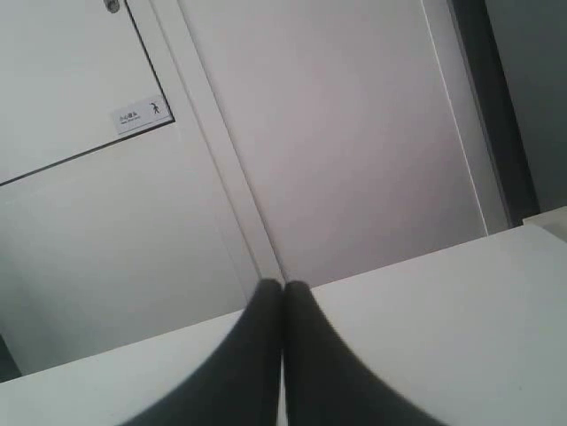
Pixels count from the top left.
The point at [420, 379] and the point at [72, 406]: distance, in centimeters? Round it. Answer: Best guess: 54 centimeters.
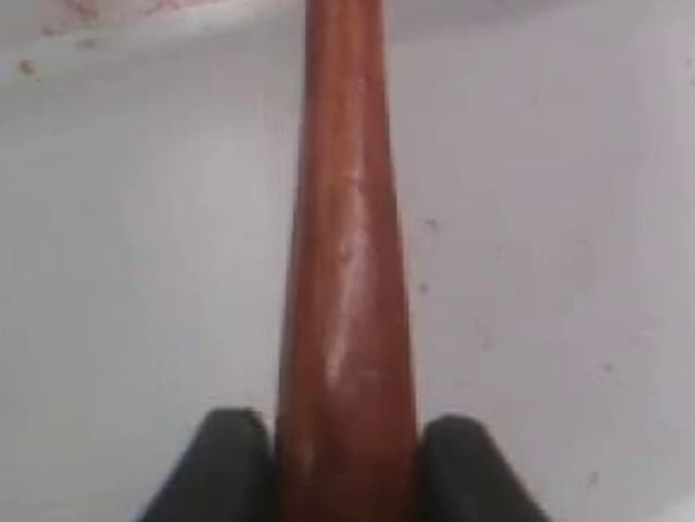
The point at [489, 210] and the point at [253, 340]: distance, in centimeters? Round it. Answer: Best guess: 8 centimeters.
